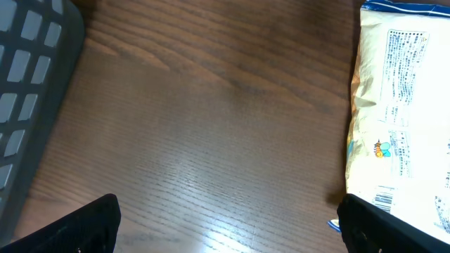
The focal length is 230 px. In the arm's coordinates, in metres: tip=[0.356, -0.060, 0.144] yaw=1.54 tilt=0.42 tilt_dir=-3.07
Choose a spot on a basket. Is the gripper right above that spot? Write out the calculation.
Basket: pixel (24, 83)
Spot straight below the gripper: (232, 153)
Gap right in the picture ~ -0.177 m
Gap up in the picture ~ 0.066 m
Picture right, in the arm's axes = (cos(yaw), sin(yaw)) = (cos(1.54), sin(1.54)) = (0.031, 1.000)
Picture up, in the arm's axes = (-sin(yaw), cos(yaw)) = (-1.000, 0.031)
Move = gap right * picture right + gap up * picture up = -0.177 * (0.031, 1.000) + 0.066 * (-1.000, 0.031) = (-0.071, -0.175) m
Target = tip + move = (0.356, -0.060) + (-0.071, -0.175) = (0.285, -0.235) m
Distance to move = sqrt((-0.071)**2 + (-0.175)**2) = 0.189 m
Lined up (within 0.02 m)? 0.189 >= 0.02, so no
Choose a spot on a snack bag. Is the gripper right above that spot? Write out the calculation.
Snack bag: pixel (404, 120)
Spot straight below the gripper: (232, 153)
Gap right in the picture ~ 0.171 m
Gap up in the picture ~ 0.038 m
Picture right, in the arm's axes = (cos(yaw), sin(yaw)) = (cos(1.54), sin(1.54)) = (0.031, 1.000)
Picture up, in the arm's axes = (-sin(yaw), cos(yaw)) = (-1.000, 0.031)
Move = gap right * picture right + gap up * picture up = 0.171 * (0.031, 1.000) + 0.038 * (-1.000, 0.031) = (-0.033, 0.172) m
Target = tip + move = (0.356, -0.060) + (-0.033, 0.172) = (0.323, 0.112) m
Distance to move = sqrt((-0.033)**2 + 0.172**2) = 0.175 m
Lined up (within 0.02 m)? 0.175 >= 0.02, so no
